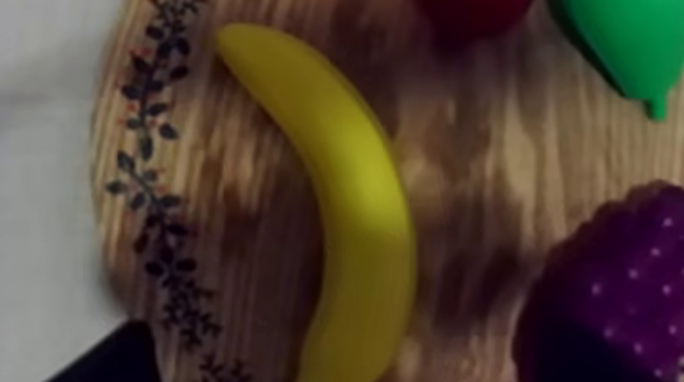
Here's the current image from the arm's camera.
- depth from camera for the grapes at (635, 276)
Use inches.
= 8.4
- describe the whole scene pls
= A wooden board with a dark leafy vine pattern along its left edge sits on a pale surface. A yellow banana lies on it, with a bumpy purple item at lower right and partly visible red and green items along the top. A dark shape, possibly part of the gripper, pokes in at the bottom left.
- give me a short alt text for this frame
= Toy-like fruit, including a yellow banana, on a round-edged wooden board with a leafy border.
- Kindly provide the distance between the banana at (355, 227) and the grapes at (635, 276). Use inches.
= 4.0
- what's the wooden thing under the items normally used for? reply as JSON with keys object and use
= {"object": "wooden board", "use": "serving or holding food"}
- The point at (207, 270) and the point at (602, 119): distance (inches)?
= 6.7
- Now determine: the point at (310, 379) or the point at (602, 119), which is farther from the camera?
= point at (602, 119)
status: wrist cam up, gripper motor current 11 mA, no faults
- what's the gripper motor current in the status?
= The gripper motor current is 11 mA.
